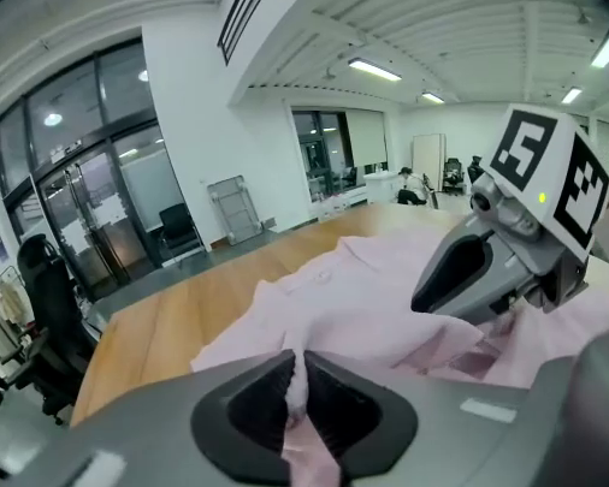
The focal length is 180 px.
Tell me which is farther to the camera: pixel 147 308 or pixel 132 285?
pixel 132 285

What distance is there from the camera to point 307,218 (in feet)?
13.46

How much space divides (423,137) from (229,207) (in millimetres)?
6085

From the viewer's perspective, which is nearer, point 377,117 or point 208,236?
point 208,236

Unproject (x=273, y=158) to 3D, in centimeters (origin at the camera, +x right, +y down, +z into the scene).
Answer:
(-57.8, -167.3, 337.7)

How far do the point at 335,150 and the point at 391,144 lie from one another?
214.4 cm

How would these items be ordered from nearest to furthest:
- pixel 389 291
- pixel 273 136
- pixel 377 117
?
pixel 389 291 → pixel 273 136 → pixel 377 117

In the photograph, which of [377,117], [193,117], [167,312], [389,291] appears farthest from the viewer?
[377,117]

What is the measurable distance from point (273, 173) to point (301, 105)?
67.52 inches

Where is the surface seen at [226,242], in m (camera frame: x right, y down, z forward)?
(-1.432, -0.040, 3.191)

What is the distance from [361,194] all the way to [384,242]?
4732 mm

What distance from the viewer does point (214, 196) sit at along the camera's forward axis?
2.85 metres

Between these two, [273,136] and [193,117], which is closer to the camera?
[193,117]

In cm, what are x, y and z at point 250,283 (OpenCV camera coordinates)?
(-11.0, 8.0, 35.5)

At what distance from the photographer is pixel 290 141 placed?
11.456ft

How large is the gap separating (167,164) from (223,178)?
1064mm

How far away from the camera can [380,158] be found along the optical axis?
5.32 meters

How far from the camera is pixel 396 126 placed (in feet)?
16.90

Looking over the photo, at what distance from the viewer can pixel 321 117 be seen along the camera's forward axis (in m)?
4.08

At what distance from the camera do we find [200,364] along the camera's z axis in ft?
0.55

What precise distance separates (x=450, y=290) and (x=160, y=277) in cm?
355.0

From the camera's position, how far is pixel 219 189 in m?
2.91

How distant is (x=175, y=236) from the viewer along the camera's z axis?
106.44 inches
